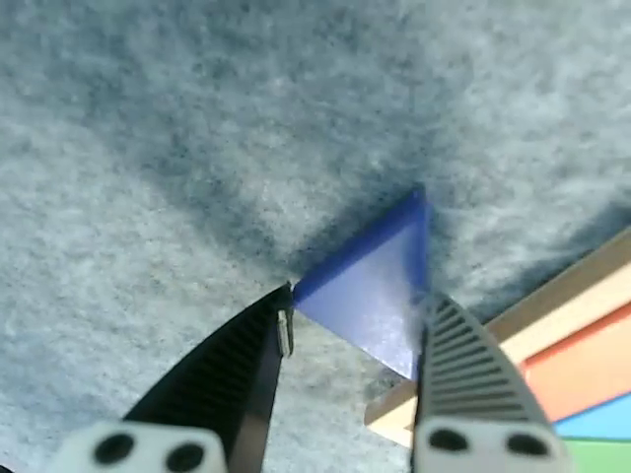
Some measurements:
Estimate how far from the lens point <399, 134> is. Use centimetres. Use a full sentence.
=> The distance between the camera and point <399, 134> comes out to 8.8 cm.
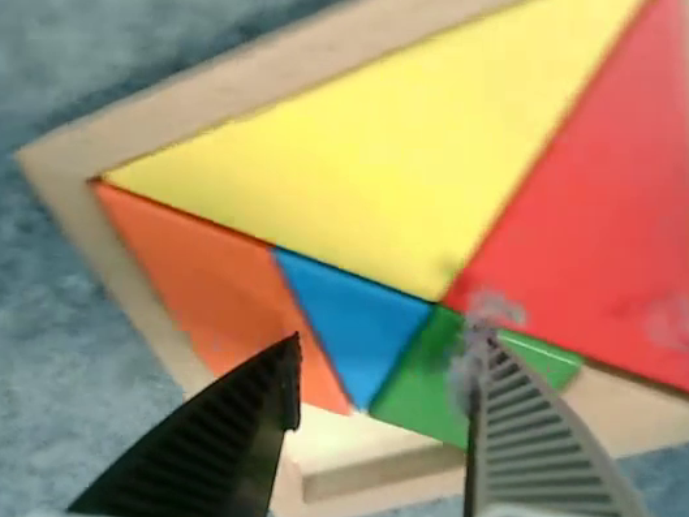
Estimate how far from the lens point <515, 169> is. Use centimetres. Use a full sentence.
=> The distance between the camera and point <515, 169> comes out to 10.6 cm.
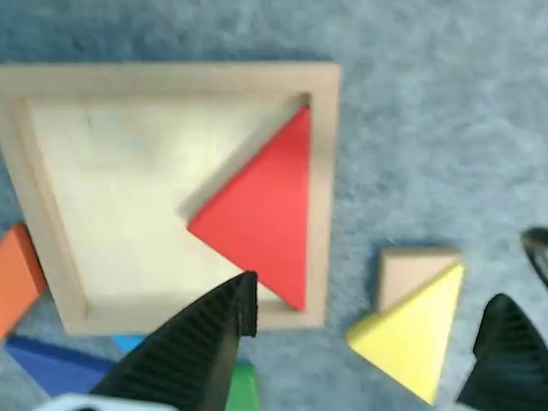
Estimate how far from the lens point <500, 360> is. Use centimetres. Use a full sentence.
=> The distance between the camera and point <500, 360> comes out to 8.4 cm.
